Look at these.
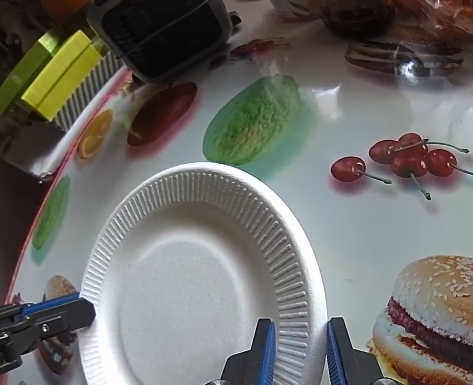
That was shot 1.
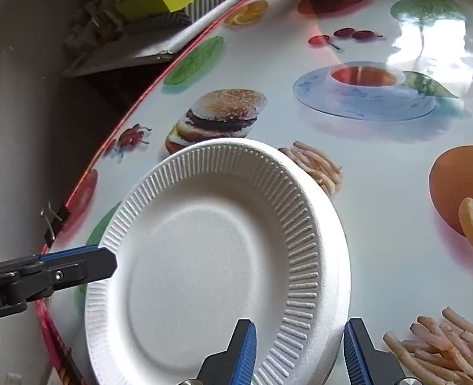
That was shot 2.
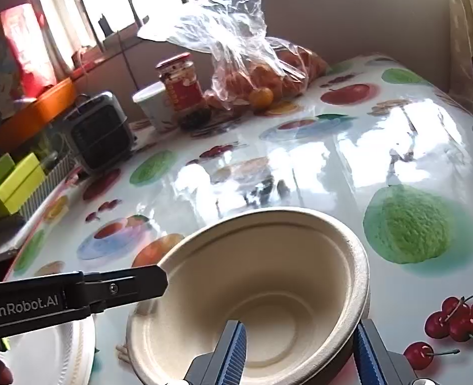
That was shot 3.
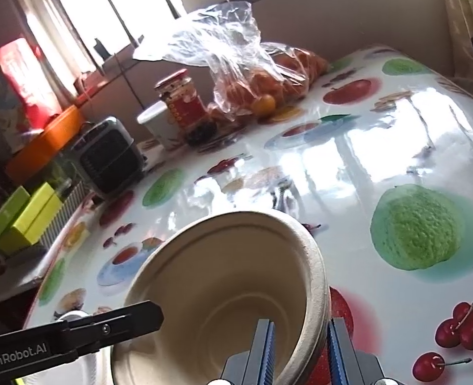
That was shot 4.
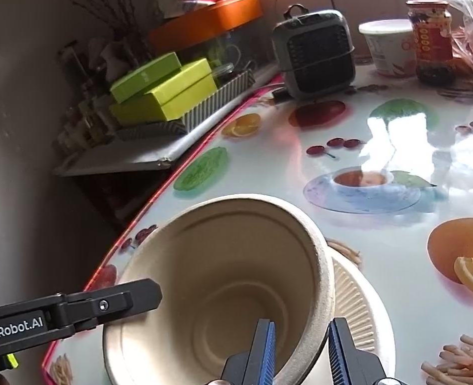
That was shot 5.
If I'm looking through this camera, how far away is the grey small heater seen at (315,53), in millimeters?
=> 416 mm
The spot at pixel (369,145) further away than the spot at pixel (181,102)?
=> no
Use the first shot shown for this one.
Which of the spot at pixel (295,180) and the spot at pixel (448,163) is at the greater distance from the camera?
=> the spot at pixel (295,180)
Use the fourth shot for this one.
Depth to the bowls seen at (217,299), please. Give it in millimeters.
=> 193 mm
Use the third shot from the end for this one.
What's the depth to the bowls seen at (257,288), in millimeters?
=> 186 mm
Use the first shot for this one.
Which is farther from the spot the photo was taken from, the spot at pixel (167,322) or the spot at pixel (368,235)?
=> the spot at pixel (167,322)
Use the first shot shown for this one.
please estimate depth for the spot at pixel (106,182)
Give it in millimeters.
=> 282 mm
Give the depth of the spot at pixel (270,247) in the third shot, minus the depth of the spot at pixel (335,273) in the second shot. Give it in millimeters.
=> 70 mm
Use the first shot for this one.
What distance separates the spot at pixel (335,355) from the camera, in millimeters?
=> 85 mm
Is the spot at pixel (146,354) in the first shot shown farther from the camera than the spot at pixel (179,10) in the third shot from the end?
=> no
